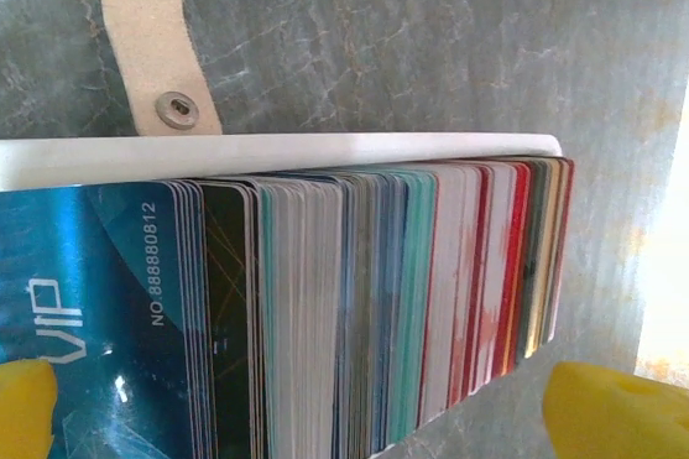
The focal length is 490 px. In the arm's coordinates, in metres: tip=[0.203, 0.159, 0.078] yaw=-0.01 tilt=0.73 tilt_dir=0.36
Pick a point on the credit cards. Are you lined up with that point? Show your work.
Credit cards: at (370, 306)
Spot straight below the gripper: (254, 352)
Gap right in the image ≈ 0.037 m
Gap up in the image ≈ 0.000 m
Image right, in the arm's axes = (cos(yaw), sin(yaw)) = (cos(-0.01), sin(-0.01)) = (1.000, -0.010)
Image up, in the arm's axes = (-sin(yaw), cos(yaw)) = (0.010, 1.000)
Move = gap right * image right + gap up * image up = 0.037 * (1.000, -0.010) + 0.000 * (0.010, 1.000) = (0.037, 0.000) m
Goal = tip + move = (0.203, 0.159) + (0.037, 0.000) = (0.240, 0.159) m
Length of the move = sqrt(0.037^2 + 0.000^2) = 0.037 m
Lined up (within 0.02 m)? 0.037 >= 0.02, so no
